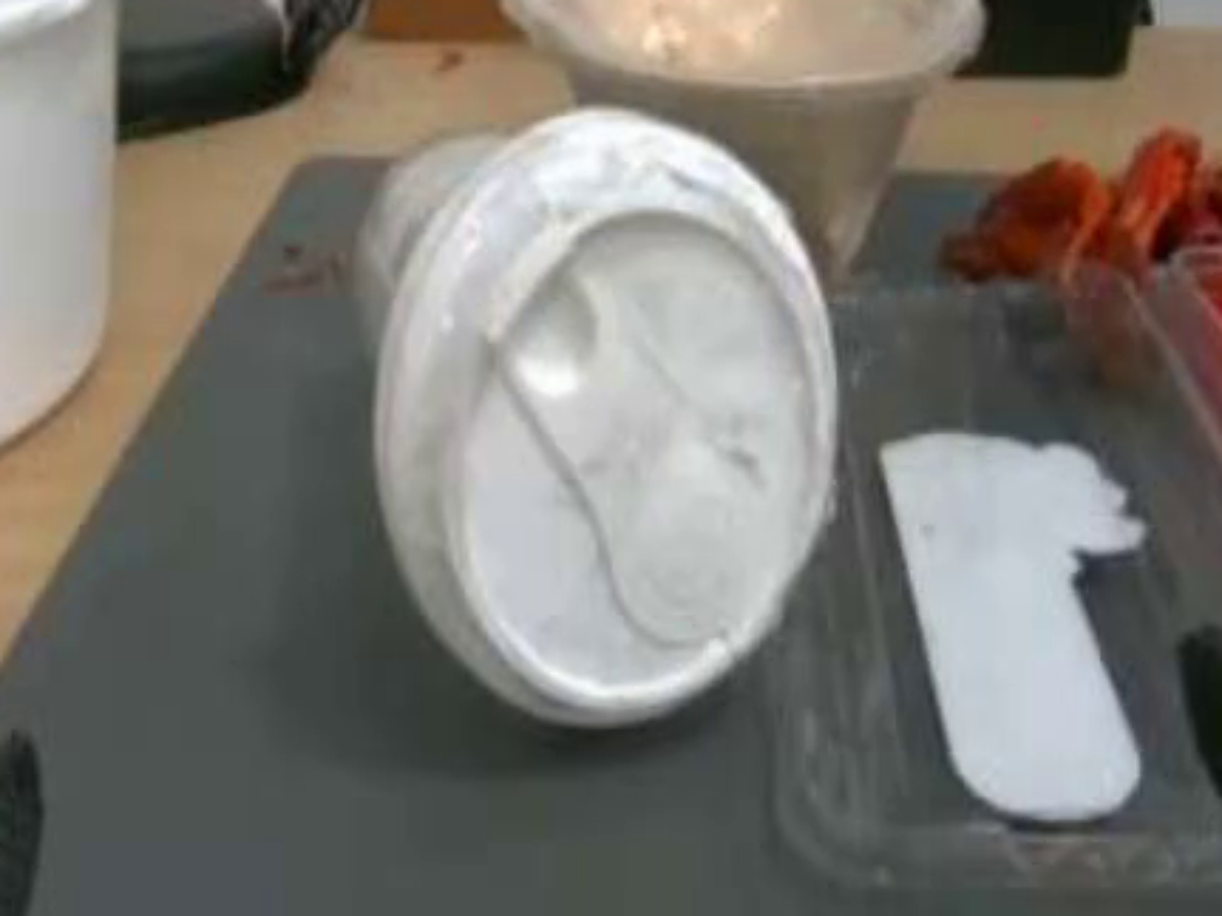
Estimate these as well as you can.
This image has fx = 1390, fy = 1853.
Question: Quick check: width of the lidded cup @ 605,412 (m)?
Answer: 0.084

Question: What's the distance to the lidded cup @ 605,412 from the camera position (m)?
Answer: 0.243

